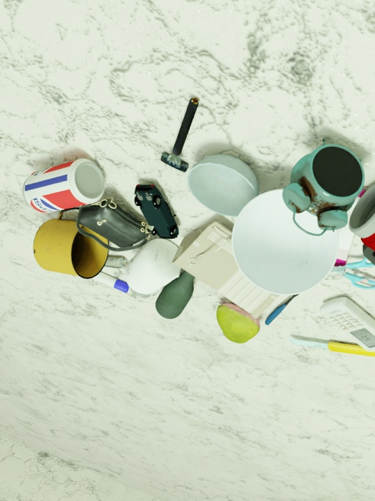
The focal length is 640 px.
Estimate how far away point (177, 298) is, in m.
1.141
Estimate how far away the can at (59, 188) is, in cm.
102.1
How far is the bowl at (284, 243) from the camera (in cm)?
88.5
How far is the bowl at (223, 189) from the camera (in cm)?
89.7
